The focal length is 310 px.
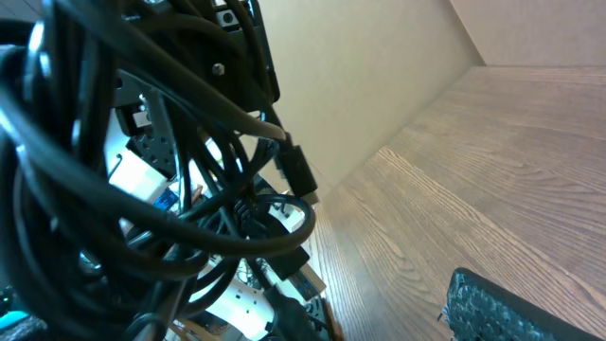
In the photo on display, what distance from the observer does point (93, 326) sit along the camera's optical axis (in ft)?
0.226

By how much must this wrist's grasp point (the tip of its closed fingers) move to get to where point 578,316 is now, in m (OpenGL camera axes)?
(0.330, -0.140, -0.269)

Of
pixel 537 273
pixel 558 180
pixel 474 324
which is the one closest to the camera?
pixel 474 324

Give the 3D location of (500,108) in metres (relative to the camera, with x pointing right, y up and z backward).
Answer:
(0.482, 0.147, -0.736)

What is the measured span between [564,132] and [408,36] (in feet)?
1.765

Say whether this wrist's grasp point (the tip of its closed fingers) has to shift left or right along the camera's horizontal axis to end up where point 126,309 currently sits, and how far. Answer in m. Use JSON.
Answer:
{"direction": "left", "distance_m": 0.046}

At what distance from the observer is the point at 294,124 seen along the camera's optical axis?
998mm

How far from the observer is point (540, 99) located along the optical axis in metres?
0.664

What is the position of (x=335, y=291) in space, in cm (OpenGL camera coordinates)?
(7.9, -27.4, -69.1)

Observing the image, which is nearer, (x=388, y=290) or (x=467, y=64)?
(x=388, y=290)

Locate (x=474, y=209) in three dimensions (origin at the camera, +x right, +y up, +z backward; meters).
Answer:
(0.330, -0.077, -0.579)

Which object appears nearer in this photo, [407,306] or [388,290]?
[407,306]

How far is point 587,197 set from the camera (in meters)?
0.451

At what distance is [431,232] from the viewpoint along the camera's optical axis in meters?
0.615

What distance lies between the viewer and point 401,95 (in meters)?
0.998

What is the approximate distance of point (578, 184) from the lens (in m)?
0.475

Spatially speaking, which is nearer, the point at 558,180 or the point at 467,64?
the point at 558,180

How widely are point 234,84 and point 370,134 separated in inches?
35.55

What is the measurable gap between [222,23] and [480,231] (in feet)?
1.799

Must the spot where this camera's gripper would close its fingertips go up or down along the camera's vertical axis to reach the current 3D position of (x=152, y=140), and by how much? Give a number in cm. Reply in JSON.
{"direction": "up", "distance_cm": 6.2}

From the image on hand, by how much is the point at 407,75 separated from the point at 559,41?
39.5cm

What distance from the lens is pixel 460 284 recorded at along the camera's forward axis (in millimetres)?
88

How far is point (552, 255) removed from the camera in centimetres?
42.8

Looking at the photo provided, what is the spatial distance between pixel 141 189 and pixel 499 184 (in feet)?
1.980

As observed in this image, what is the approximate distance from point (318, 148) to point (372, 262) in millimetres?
460

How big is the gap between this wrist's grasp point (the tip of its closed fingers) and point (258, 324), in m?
0.434

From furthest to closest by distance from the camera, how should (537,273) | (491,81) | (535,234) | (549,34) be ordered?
(491,81) > (549,34) > (535,234) > (537,273)
